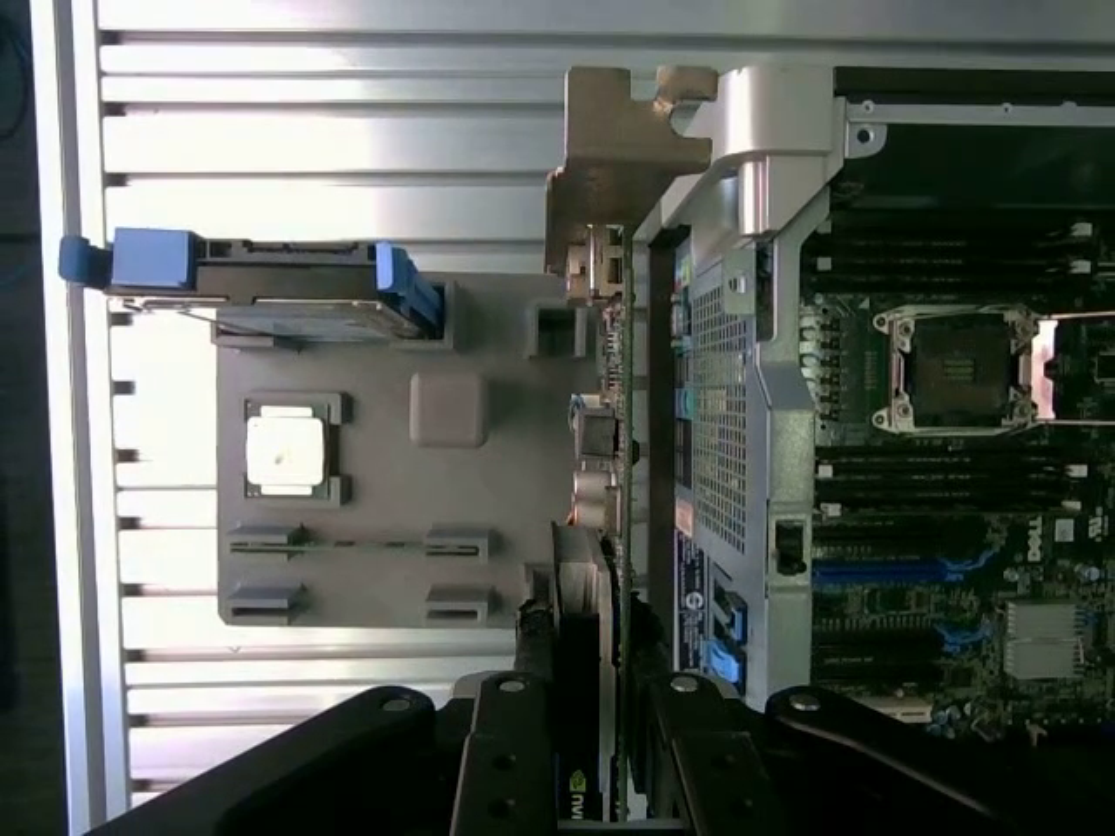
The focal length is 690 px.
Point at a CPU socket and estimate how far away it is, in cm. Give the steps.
Pixel: (959, 356)
Opposite edges: (890, 369), (1031, 371)
Size in the image = √((1031 − 890)² + (371 − 369)²) = 141 px
True size ≈ 8.2 cm
Depth = focal length × true size ÷ size in the image = 690 × 8.2 ÷ 141 = 40.1 cm
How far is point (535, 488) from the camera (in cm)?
40.3
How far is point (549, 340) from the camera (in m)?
0.37
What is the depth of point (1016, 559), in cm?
40.1
